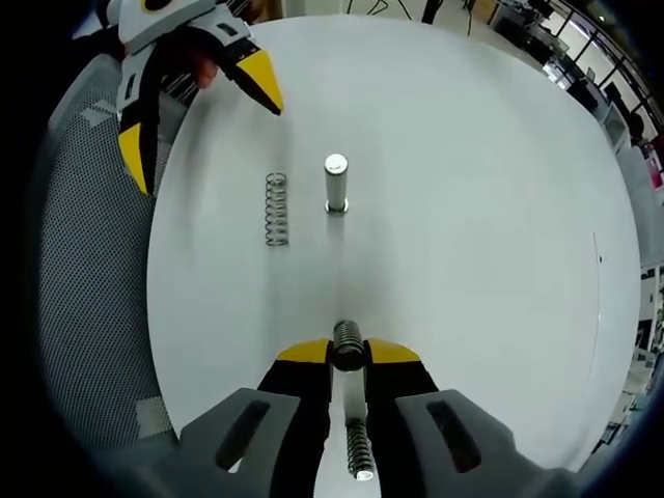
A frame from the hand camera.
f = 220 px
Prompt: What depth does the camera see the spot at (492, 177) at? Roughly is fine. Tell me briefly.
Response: About 16 centimeters.

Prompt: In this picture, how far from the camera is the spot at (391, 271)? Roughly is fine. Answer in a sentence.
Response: I'd estimate 15 centimeters.

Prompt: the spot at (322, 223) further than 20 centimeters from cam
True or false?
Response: False

